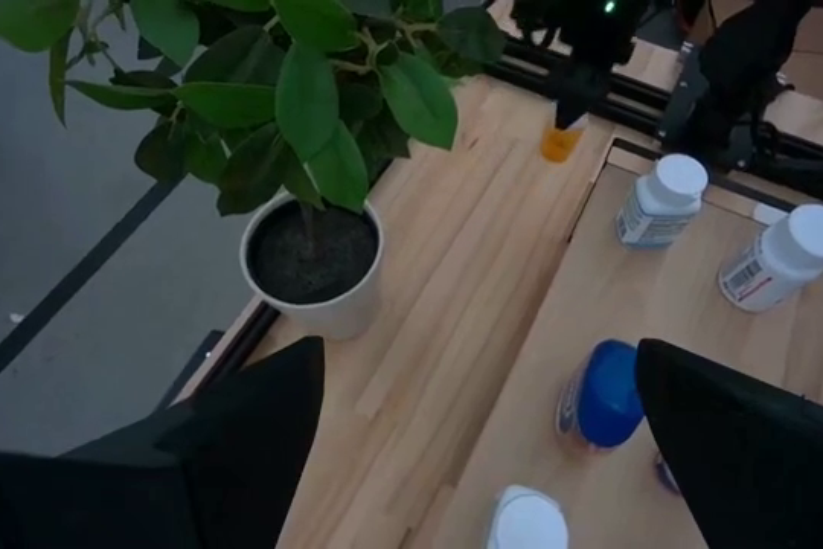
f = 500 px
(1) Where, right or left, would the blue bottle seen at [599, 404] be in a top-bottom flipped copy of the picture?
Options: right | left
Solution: right
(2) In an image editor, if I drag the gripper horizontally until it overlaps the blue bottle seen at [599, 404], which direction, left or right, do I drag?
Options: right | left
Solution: right
